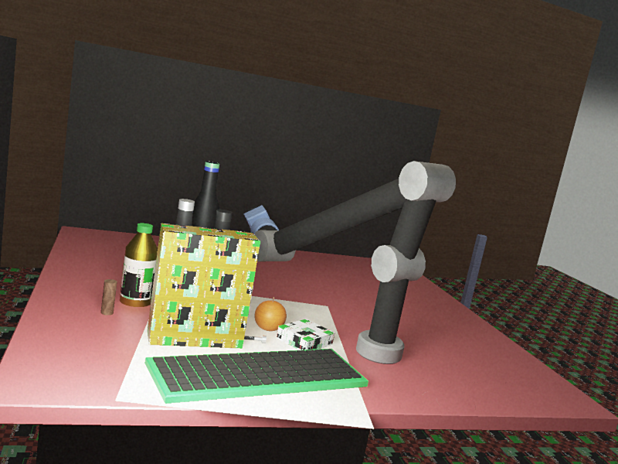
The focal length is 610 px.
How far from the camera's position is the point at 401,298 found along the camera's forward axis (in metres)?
1.172

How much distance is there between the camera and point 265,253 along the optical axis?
1.349 meters

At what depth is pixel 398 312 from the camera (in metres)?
1.177

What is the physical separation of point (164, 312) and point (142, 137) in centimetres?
78.9

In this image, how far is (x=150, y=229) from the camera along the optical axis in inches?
48.21

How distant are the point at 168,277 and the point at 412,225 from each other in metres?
0.446

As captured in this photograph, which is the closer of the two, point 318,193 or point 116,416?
point 116,416

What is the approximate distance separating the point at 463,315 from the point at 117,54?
1.144 m

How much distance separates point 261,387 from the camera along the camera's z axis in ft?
3.181

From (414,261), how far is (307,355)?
0.876 ft

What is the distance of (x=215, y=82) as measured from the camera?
5.660 feet

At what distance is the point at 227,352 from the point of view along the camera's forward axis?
110.5cm

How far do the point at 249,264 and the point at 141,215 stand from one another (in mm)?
779

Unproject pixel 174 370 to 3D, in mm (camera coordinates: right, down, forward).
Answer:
(-212, 218, 967)

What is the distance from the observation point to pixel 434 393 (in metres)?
1.094

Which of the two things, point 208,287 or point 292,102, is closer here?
point 208,287

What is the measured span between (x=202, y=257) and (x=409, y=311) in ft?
2.143

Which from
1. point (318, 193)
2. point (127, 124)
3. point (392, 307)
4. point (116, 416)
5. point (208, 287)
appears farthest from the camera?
point (318, 193)

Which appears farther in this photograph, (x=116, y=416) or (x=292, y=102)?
(x=292, y=102)

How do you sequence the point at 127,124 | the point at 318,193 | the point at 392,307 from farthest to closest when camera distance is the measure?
the point at 318,193 → the point at 127,124 → the point at 392,307

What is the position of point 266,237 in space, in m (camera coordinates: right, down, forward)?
(-0.093, 0.011, 1.347)

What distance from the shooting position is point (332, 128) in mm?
1851

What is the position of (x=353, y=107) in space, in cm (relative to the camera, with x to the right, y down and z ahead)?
(13.4, -37.8, 185.1)
